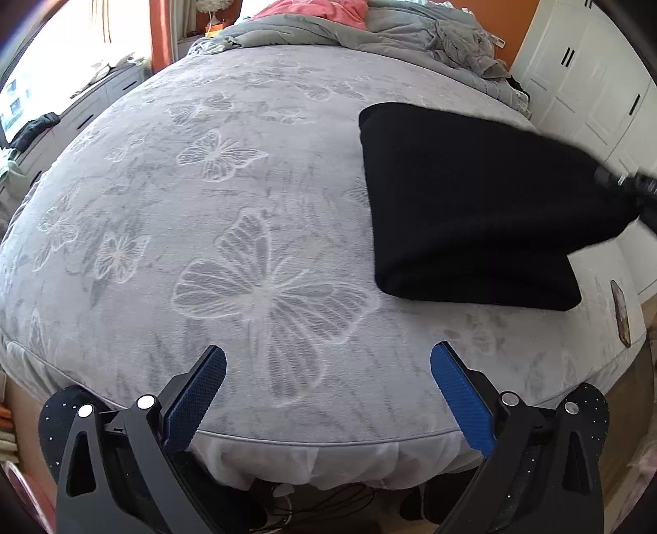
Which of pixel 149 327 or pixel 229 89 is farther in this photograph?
pixel 229 89

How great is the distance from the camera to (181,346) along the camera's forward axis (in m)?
0.158

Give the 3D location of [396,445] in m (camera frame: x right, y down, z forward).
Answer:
(0.047, 0.122, 0.148)

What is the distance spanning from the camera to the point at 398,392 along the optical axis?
0.168m

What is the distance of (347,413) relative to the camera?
156 mm

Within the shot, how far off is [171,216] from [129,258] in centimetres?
5.9

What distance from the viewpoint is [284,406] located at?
0.153 meters

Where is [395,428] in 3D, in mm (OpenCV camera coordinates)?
(47, 109, 154)

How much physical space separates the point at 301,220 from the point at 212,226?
0.083 metres

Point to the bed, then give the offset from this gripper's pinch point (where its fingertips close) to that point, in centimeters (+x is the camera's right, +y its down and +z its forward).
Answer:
[230, 230], offset (-8.9, -7.5, 8.2)

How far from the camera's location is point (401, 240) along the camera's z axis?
7.22 inches

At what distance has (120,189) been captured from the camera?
0.713 feet

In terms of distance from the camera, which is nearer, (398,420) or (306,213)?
(398,420)

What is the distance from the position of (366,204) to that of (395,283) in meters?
0.103

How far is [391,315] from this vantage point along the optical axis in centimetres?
19.7

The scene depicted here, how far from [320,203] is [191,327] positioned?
0.164 metres

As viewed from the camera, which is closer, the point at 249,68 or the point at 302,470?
the point at 302,470

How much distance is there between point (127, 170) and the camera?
234 millimetres
